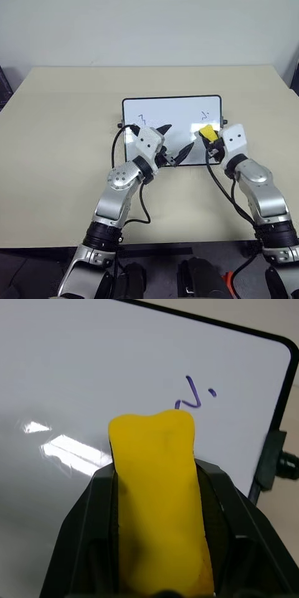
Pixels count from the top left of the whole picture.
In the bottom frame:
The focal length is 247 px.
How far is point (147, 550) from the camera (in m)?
0.081
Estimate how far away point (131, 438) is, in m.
0.098
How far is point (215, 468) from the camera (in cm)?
9.1
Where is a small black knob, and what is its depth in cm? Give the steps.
Position in the image: (289, 465)
Opposite edges: (286, 478), (294, 454)
Size in pixels = √((294 − 286)² + (478 − 454)²) = 25 px
Actual size ≈ 1.4 cm
Distance from the camera = focal length × actual size / size in pixels = 247 × 1.4 / 25 = 13.8 cm
